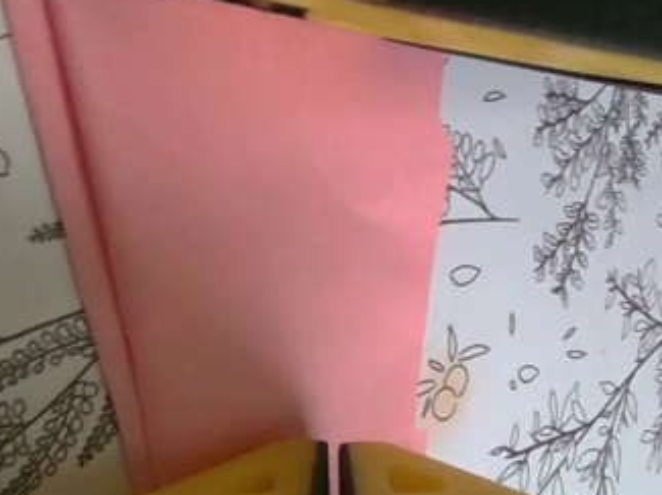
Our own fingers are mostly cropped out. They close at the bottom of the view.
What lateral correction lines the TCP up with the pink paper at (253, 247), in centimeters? 0.9 to the left
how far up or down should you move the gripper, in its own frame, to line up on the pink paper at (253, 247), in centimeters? 2.5 up
